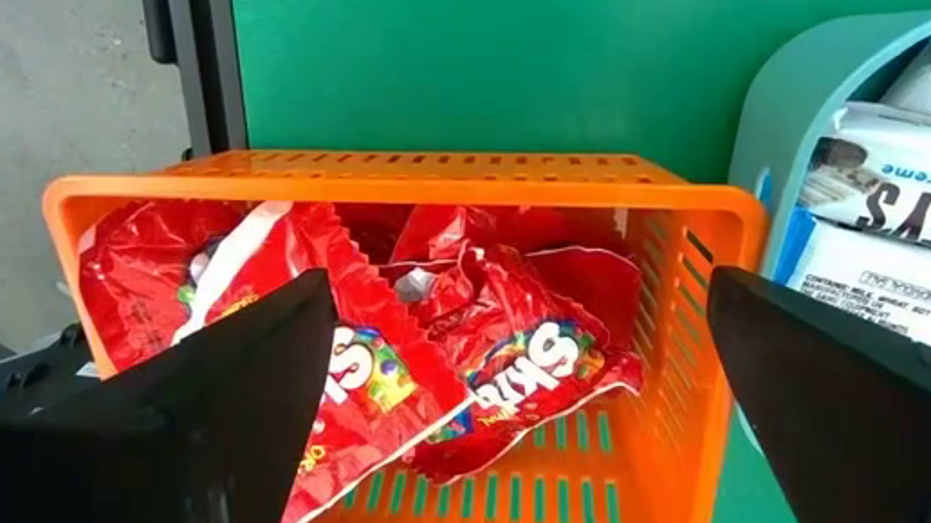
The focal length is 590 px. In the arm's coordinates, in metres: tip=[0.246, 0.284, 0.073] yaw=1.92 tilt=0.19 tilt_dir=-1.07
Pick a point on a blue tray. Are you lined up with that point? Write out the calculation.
Blue tray: pixel (794, 118)
Where the gripper would land: (541, 211)
Error right in the image ~ 0.048 m
Error up in the image ~ 0.033 m
Image right, in the arm's axes = (cos(yaw), sin(yaw)) = (cos(1.92), sin(1.92)) = (-0.342, 0.940)
Image up, in the arm's axes = (-sin(yaw), cos(yaw)) = (-0.940, -0.342)
Move = error right * image right + error up * image up = 0.048 * (-0.342, 0.940) + 0.033 * (-0.940, -0.342) = (-0.047, 0.034) m
New position = tip + move = (0.246, 0.284) + (-0.047, 0.034) = (0.199, 0.318) m
Length of the move = sqrt((-0.047)**2 + 0.034**2) = 0.058 m
Lined up (within 0.02 m)? 0.058 >= 0.02, so no
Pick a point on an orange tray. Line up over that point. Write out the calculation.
Orange tray: pixel (663, 406)
Where the gripper would land: (541, 211)
Error right in the image ~ 0.036 m
Error up in the image ~ -0.051 m
Image right, in the arm's axes = (cos(yaw), sin(yaw)) = (cos(1.92), sin(1.92)) = (-0.342, 0.940)
Image up, in the arm's axes = (-sin(yaw), cos(yaw)) = (-0.940, -0.342)
Move = error right * image right + error up * image up = 0.036 * (-0.342, 0.940) + (-0.051) * (-0.940, -0.342) = (0.036, 0.051) m
New position = tip + move = (0.246, 0.284) + (0.036, 0.051) = (0.282, 0.335) m
Length of the move = sqrt(0.036**2 + 0.051**2) = 0.062 m
Lined up before moving (within 0.02 m)? 0.062 >= 0.02, so no
